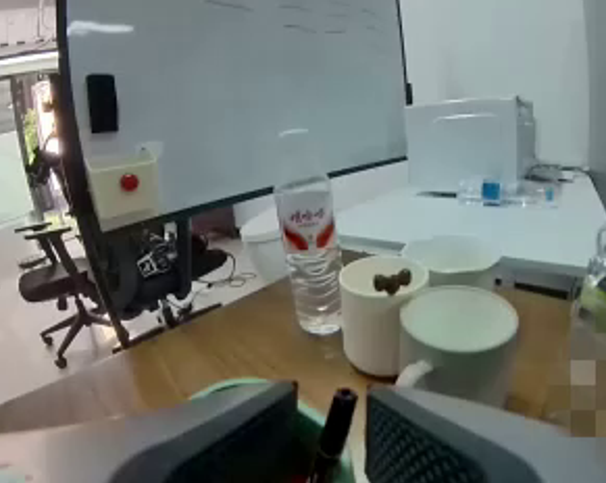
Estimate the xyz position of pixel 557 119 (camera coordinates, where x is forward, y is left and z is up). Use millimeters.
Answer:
(1073, -1112, 539)

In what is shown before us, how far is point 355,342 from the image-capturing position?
0.282 meters

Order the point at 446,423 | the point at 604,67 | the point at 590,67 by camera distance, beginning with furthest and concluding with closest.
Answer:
the point at 590,67 → the point at 604,67 → the point at 446,423

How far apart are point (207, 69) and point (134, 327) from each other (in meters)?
1.722

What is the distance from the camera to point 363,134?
107.9cm

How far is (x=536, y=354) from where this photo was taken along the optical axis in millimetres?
252

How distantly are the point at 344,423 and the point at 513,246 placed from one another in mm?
472

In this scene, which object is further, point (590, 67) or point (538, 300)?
point (590, 67)

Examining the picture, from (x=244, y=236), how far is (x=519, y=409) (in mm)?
1846

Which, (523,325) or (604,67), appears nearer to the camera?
(523,325)

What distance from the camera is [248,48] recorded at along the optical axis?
0.728 metres

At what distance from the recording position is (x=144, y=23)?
553mm

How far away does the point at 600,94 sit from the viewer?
784 millimetres

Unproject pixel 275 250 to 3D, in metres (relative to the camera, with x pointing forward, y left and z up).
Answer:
(1.940, 0.168, -0.058)

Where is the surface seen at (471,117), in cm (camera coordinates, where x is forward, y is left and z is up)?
(68.2, -41.6, 31.0)

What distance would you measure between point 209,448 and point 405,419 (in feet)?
0.179

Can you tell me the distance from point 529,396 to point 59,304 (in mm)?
2218

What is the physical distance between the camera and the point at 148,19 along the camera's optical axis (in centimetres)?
55.7

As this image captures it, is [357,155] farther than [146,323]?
No

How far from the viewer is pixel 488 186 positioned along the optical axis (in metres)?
0.650

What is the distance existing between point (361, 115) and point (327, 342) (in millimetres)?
921

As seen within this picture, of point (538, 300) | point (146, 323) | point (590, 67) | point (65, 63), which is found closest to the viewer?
point (538, 300)

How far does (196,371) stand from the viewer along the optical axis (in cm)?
33.1
